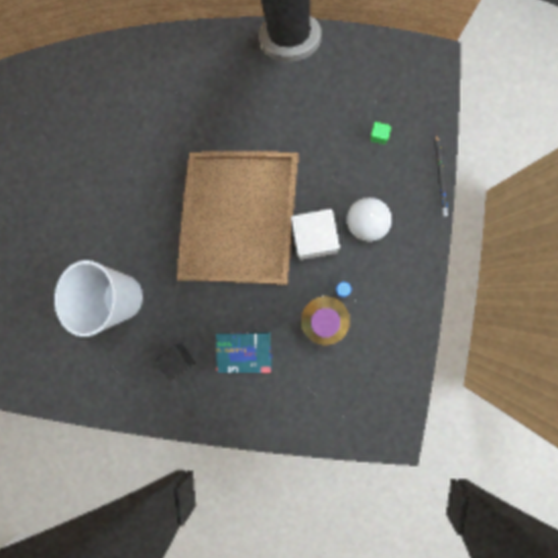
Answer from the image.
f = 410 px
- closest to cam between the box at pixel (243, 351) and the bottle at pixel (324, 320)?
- the bottle
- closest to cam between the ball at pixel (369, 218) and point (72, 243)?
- the ball at pixel (369, 218)
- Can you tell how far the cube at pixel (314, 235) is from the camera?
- 50.2cm
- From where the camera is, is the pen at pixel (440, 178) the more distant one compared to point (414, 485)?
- no
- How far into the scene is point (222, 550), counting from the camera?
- 131.4cm
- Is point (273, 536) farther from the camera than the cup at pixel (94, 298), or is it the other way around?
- point (273, 536)
